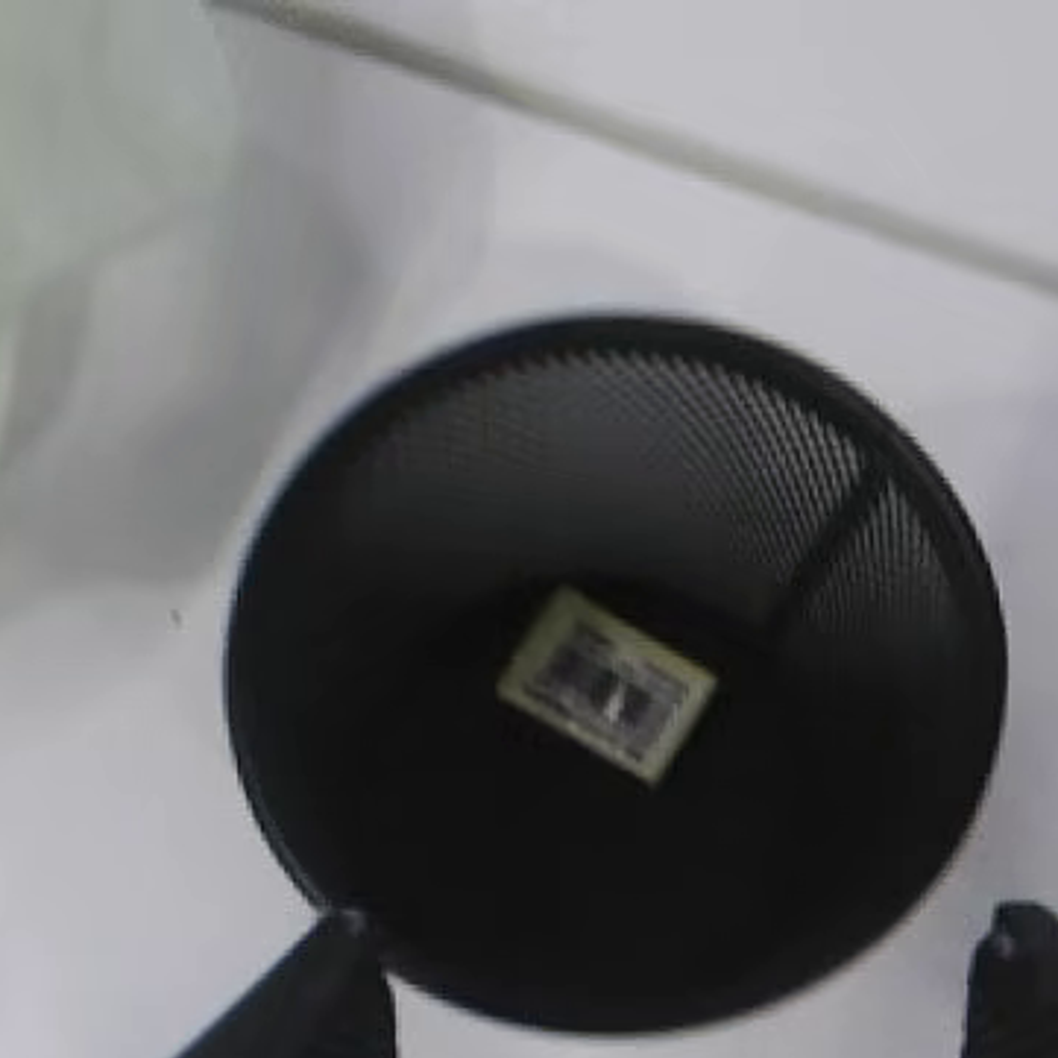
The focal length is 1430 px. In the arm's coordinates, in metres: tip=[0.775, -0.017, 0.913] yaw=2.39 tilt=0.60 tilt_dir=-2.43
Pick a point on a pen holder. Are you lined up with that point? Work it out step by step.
Pen holder: pixel (619, 672)
Spot straight below the gripper: (609, 920)
Error right in the picture ≈ 0.002 m
Error up in the picture ≈ 0.042 m
Picture right, in the arm's axes = (cos(yaw), sin(yaw)) = (cos(2.39), sin(2.39)) = (-0.731, 0.683)
Picture up, in the arm's axes = (-sin(yaw), cos(yaw)) = (-0.683, -0.731)
Move = error right × picture right + error up × picture up = 0.002 × (-0.731, 0.683) + 0.042 × (-0.683, -0.731) = (-0.030, -0.029) m
New position = tip + move = (0.775, -0.017) + (-0.030, -0.029) = (0.745, -0.046) m
Distance to move = √((-0.030)² + (-0.029)²) = 0.042 m
Lined up (within 0.02 m)? 0.042 ≥ 0.02, so no
